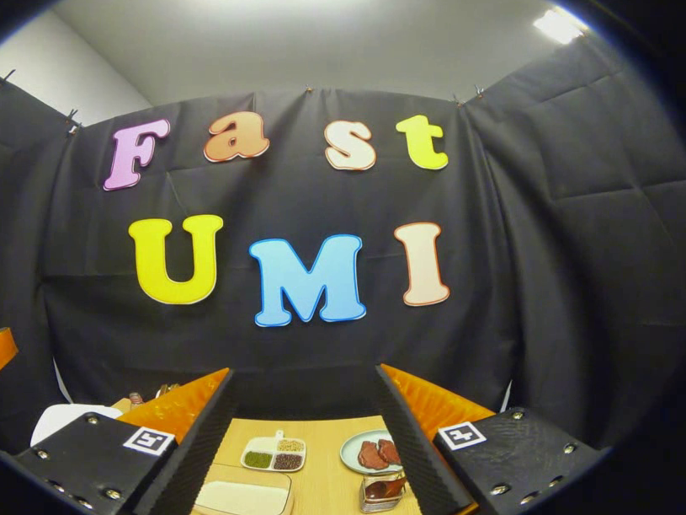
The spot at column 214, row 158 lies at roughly 802 mm from the camera.
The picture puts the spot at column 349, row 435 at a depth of 604 mm.
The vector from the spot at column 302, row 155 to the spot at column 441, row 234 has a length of 580 mm.
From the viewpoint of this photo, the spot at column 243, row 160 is 823 mm away.
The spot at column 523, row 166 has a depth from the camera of 812 mm.
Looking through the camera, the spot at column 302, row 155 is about 884 mm away.
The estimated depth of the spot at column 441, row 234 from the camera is 924 mm.
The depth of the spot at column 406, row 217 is 918 mm.
